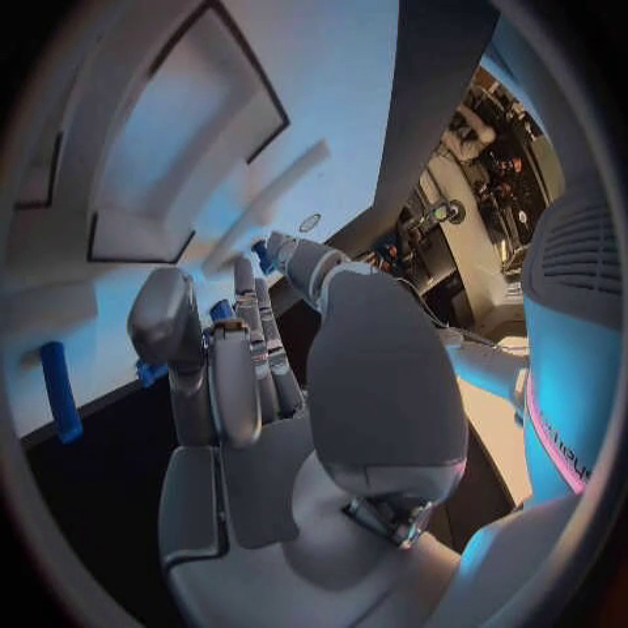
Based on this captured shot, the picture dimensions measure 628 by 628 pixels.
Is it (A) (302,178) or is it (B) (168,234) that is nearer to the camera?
(B) (168,234)

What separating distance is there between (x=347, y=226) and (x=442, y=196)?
1.306 metres

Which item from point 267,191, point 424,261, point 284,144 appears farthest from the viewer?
point 424,261

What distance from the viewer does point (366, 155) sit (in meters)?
0.116

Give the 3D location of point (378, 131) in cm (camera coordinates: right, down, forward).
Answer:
(5.0, -10.5, 9.5)

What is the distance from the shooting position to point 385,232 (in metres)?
0.500

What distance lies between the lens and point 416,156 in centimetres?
16.0

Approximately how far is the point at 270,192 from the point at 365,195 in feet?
0.464

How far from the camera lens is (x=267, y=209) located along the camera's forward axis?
10.4 centimetres

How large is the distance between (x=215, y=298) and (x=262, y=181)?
11.9 centimetres

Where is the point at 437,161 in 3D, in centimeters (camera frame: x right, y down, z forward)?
(163.1, -154.7, 155.7)

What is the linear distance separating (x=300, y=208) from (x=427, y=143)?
0.174m

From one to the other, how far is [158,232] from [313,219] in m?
0.132

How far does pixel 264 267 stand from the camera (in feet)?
0.419

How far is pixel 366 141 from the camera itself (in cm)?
10.1

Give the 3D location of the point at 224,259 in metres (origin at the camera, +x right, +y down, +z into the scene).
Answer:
(-0.065, -0.033, 0.124)

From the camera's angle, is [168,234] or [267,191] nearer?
[168,234]

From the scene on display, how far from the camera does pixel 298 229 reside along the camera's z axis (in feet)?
0.512

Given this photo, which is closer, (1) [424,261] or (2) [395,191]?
(2) [395,191]

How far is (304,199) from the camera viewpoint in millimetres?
121

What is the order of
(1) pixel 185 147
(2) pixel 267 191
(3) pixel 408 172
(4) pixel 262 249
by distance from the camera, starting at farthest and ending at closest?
(3) pixel 408 172 > (4) pixel 262 249 > (2) pixel 267 191 > (1) pixel 185 147

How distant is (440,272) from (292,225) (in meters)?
1.511

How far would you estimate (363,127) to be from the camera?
0.086m
